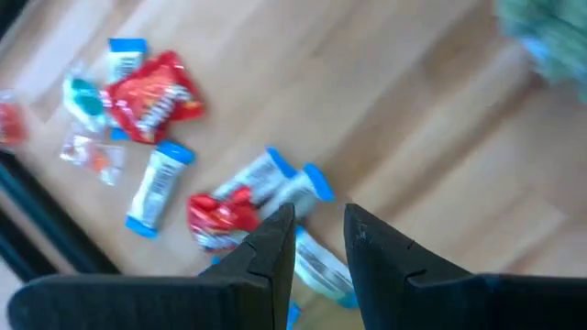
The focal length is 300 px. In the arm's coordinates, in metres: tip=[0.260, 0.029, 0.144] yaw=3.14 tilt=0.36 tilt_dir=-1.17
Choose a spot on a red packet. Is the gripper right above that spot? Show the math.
Red packet: pixel (153, 97)
Going straight down, the gripper lands at: (333, 185)
Error right in the picture ≈ -0.163 m
Error up in the picture ≈ 0.081 m
Picture right, in the arm's axes = (cos(yaw), sin(yaw)) = (cos(3.14), sin(3.14)) = (-1.000, 0.002)
Picture up, in the arm's axes = (-sin(yaw), cos(yaw)) = (-0.002, -1.000)
Move = error right × picture right + error up × picture up = -0.163 × (-1.000, 0.002) + 0.081 × (-0.002, -1.000) = (0.163, -0.081) m
New position = tip + move = (0.260, 0.029) + (0.163, -0.081) = (0.423, -0.052) m
Length of the move = √(0.163² + (-0.081)²) = 0.182 m
Lined up (within 0.02 m)? 0.182 ≥ 0.02, so no
